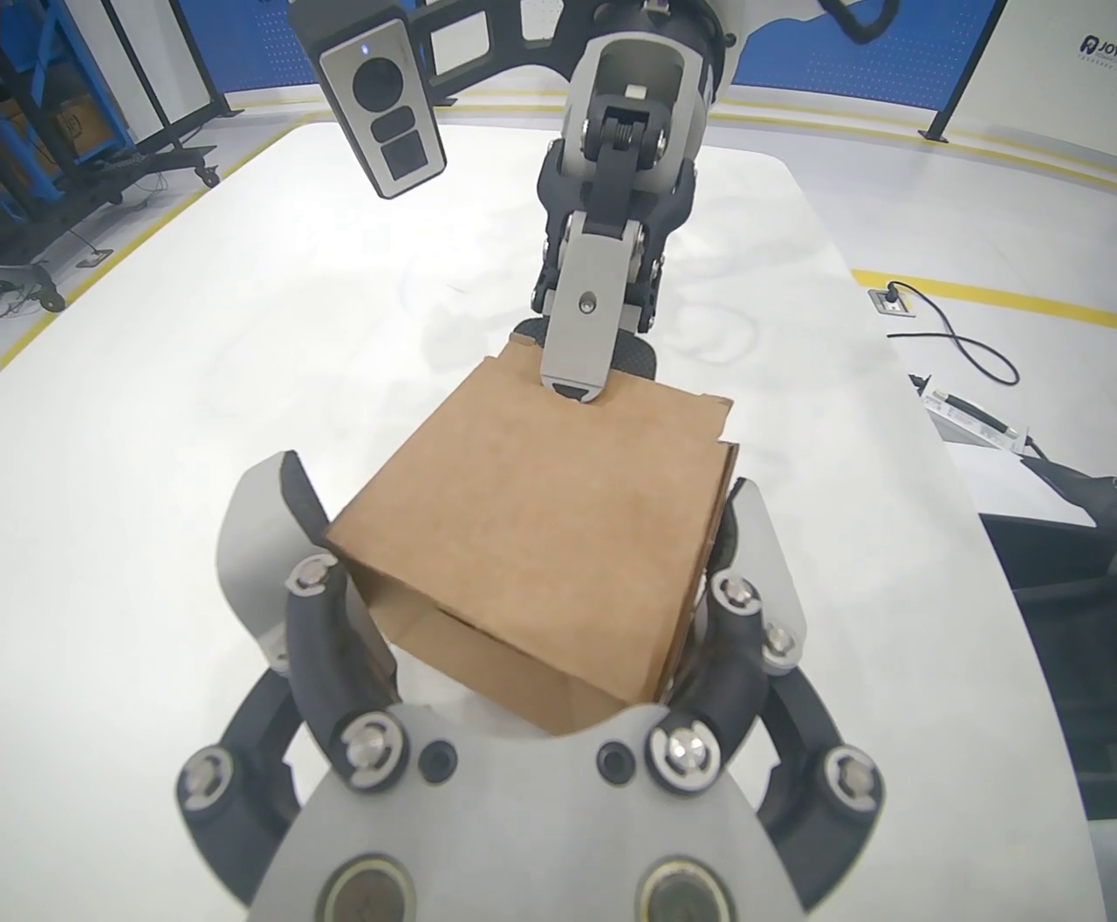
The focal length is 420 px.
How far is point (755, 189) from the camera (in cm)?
40.6
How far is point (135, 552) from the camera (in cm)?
18.0
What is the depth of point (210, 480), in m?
0.20
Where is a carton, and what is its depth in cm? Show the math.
Location: (540, 517)
Edges: (368, 483), (698, 584)
Apparent span = sqrt((698 - 368)^2 + (584 - 483)^2) = 345 px
Physical span ≈ 8.4 cm
Depth = focal length * physical span / apparent span = 420 * 8.4 / 345 = 10.2 cm
